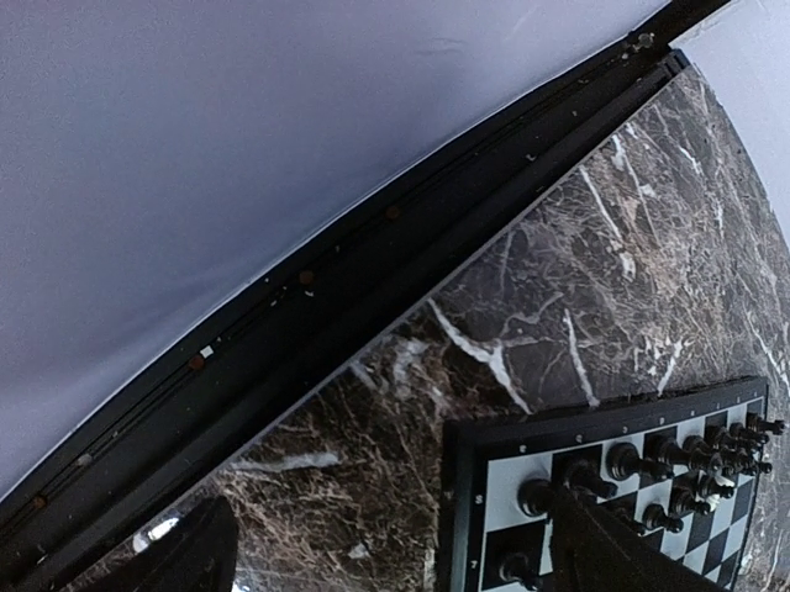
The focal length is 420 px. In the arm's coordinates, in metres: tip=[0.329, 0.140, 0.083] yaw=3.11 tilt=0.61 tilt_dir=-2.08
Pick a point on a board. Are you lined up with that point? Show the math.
Board: at (495, 455)
Going straight down, the gripper lands at: (337, 454)
Offset right in the picture ≈ 0.060 m
Offset up in the picture ≈ -0.003 m
Picture right, in the arm's axes = (cos(yaw), sin(yaw)) = (cos(3.11), sin(3.11)) = (-1.000, 0.032)
Picture up, in the arm's axes = (-sin(yaw), cos(yaw)) = (-0.032, -1.000)
Move = offset right × picture right + offset up × picture up = 0.060 × (-1.000, 0.032) + (-0.003) × (-0.032, -1.000) = (-0.060, 0.005) m
New position = tip + move = (0.329, 0.140) + (-0.060, 0.005) = (0.269, 0.145) m
Distance to move = √((-0.060)² + 0.005²) = 0.060 m
Lined up (within 0.02 m)? 0.060 ≥ 0.02, so no
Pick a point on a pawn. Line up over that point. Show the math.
Pawn: at (654, 517)
Going straight down, the gripper lands at: (337, 454)
Offset right in the picture ≈ 0.166 m
Offset up in the picture ≈ -0.059 m
Picture right, in the arm's axes = (cos(yaw), sin(yaw)) = (cos(3.11), sin(3.11)) = (-1.000, 0.032)
Picture up, in the arm's axes = (-sin(yaw), cos(yaw)) = (-0.032, -1.000)
Move = offset right × picture right + offset up × picture up = 0.166 × (-1.000, 0.032) + (-0.059) × (-0.032, -1.000) = (-0.164, 0.064) m
New position = tip + move = (0.329, 0.140) + (-0.164, 0.064) = (0.165, 0.204) m
Distance to move = √((-0.164)² + 0.064²) = 0.176 m
Lined up to begin with (within 0.02 m)? 0.176 ≥ 0.02, so no
